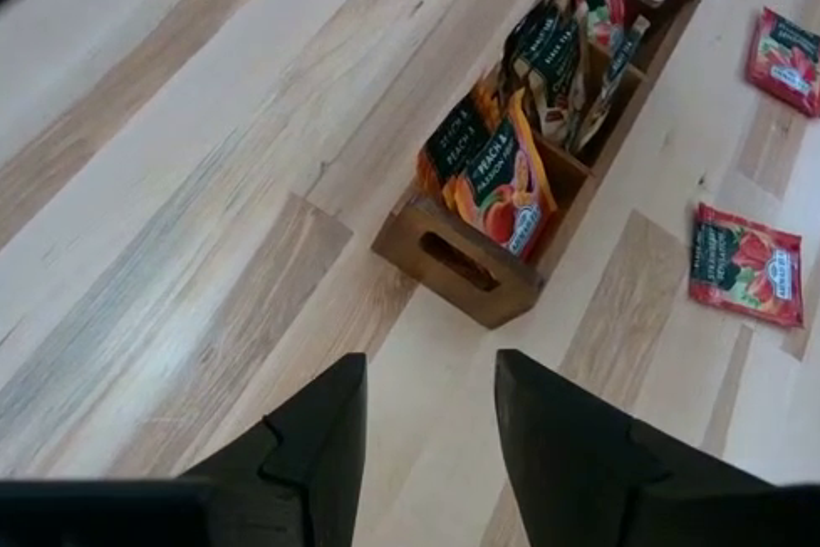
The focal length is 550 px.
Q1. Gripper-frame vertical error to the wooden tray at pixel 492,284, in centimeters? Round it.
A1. 3 cm down

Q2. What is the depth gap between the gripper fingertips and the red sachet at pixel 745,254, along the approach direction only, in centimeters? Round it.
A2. 22 cm

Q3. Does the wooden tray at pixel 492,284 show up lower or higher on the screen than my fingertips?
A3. higher

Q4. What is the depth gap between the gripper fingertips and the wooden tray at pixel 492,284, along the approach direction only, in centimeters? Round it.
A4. 15 cm

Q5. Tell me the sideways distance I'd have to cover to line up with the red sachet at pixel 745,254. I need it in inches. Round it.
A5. 8 in to the right

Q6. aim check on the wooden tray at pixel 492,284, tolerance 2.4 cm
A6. no

